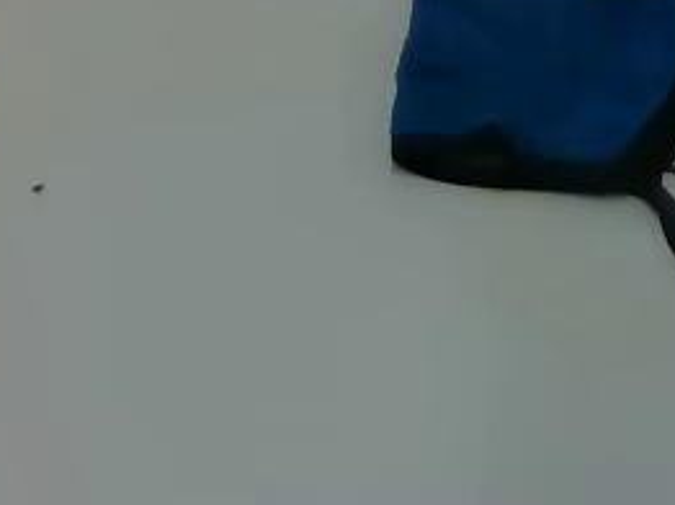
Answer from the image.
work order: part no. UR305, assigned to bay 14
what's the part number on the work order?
the part number is UR305.
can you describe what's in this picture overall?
it's a mostly bare, pale grey surface with a blue item with black trim poking in at the upper right. there's also a tiny dark speck over on the left side.
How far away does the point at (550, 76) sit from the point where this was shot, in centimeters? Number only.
61.2
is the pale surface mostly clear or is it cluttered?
it's mostly clear.
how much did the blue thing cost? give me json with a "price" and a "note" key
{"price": null, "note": "can't tell the price from the photo"}
